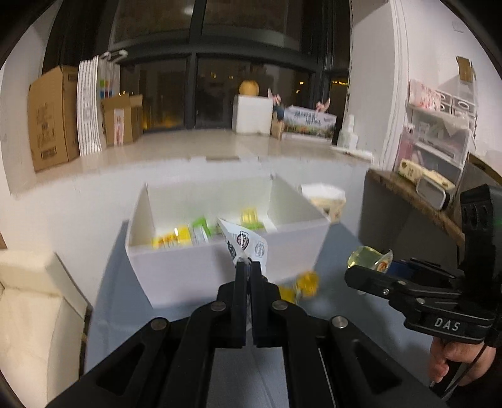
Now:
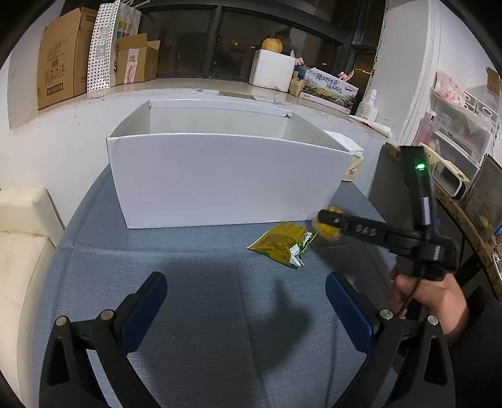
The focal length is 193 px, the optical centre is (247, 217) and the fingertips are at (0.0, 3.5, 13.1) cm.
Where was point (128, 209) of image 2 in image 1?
[151, 296]
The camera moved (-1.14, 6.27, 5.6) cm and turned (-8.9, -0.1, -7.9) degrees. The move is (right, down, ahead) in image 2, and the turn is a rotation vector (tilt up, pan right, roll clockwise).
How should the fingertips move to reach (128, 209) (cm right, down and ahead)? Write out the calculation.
In image 1: (151, 296)
Lens distortion: too large to triangulate
Depth: about 19.0 cm
Right of the camera: about -13.6 cm
Down from the camera: about -0.9 cm
Offset = (right, down, depth) - fingertips = (-13.6, -0.9, 19.0) - (0.0, 3.5, 13.1) = (-13.6, -4.4, 5.9) cm
Between the fingers? no
